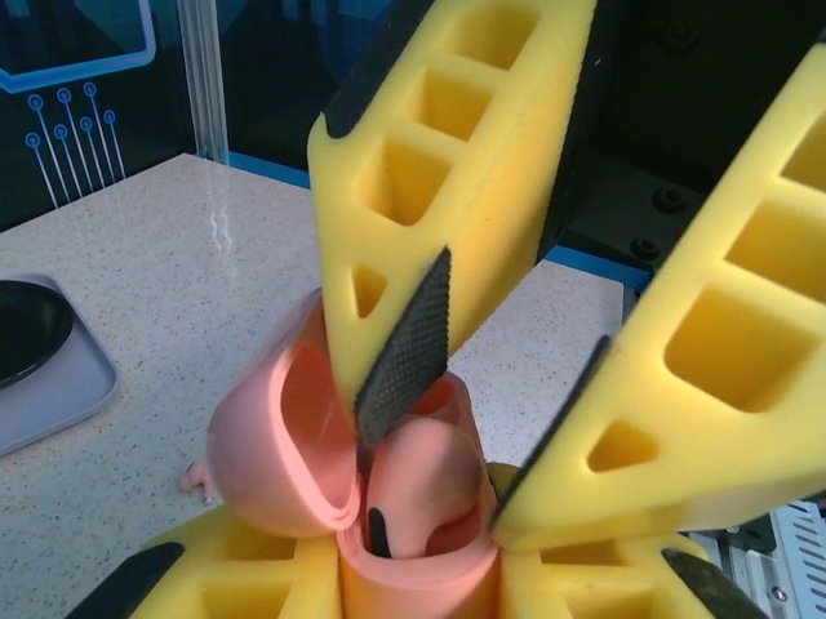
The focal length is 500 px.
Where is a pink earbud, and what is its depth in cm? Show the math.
Position in the image: (426, 473)
Opposite edges: (369, 479), (476, 500)
Size in the image = sqrt((476 - 369)**2 + (500 - 479)**2) = 109 px
True size ~ 1.5 cm
Depth = focal length * true size / size in the image = 500 * 1.5 / 109 = 6.9 cm
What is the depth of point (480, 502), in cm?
6.8
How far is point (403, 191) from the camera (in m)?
0.07
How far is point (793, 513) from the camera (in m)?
0.41
